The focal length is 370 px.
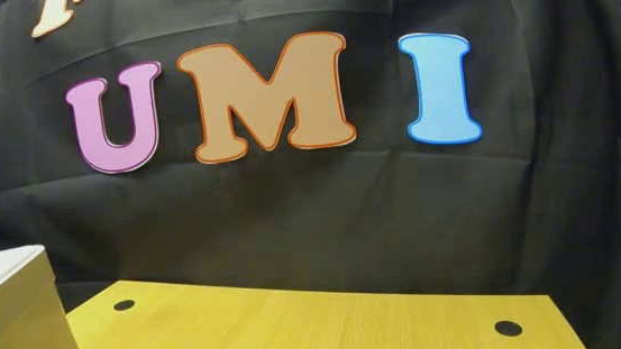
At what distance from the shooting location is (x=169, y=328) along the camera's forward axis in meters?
0.625

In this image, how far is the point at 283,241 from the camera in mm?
832

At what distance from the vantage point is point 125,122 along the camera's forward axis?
84.6 centimetres

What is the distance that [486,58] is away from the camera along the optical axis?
77.1cm

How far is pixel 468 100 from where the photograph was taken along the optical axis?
2.550 ft

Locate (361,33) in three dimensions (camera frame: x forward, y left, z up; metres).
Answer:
(0.793, -0.115, 0.378)

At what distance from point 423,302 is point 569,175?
1.697 ft

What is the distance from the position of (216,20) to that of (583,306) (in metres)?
1.230

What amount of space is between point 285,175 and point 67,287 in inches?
28.31

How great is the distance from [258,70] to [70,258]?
30.12 inches

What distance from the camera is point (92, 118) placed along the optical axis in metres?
0.851

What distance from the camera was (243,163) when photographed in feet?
2.713

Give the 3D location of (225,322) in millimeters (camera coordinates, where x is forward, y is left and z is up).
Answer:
(651, 167, -320)

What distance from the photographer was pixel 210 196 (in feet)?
2.752

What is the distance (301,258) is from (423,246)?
28.3cm

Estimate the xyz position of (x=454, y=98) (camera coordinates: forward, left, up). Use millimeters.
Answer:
(780, -312, 215)

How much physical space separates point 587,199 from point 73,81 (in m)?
1.351

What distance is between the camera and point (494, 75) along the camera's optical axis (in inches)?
30.34
